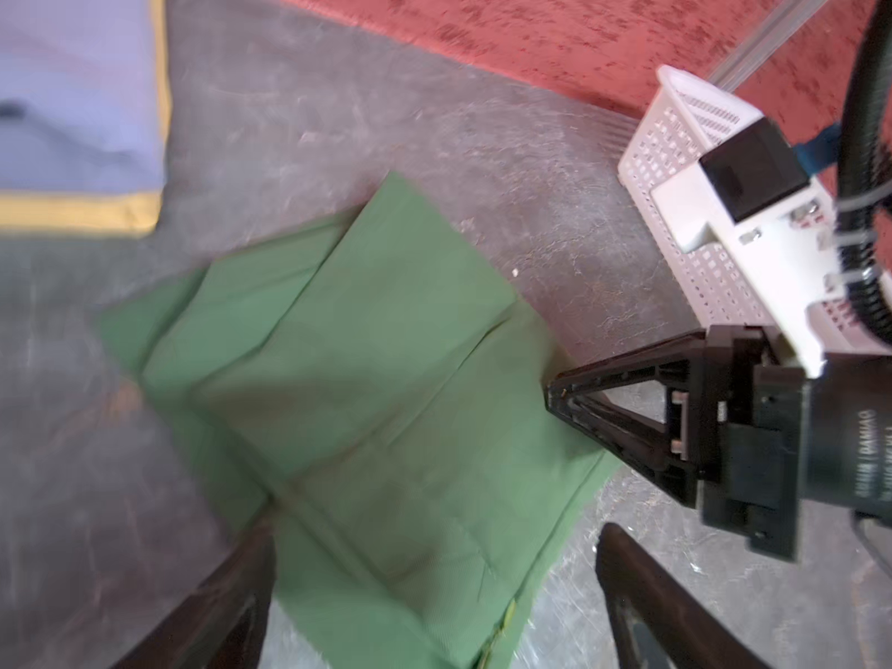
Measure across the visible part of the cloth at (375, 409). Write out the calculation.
True size ≈ 24.4 cm
Edge pixels: (263, 243), (522, 626)
Size in pixels = √((522 - 263)² + (626 - 243)²) = 462 px
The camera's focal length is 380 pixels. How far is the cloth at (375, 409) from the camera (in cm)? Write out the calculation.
Depth = focal length × true size / size in pixels = 380 × 24.4 / 462 = 20.1 cm
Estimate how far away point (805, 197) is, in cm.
13.7
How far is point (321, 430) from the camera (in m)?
0.18
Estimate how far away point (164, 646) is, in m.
0.06
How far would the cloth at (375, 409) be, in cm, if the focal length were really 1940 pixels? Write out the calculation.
Depth = focal length × true size / size in pixels = 1940 × 24.4 / 462 = 102.5 cm
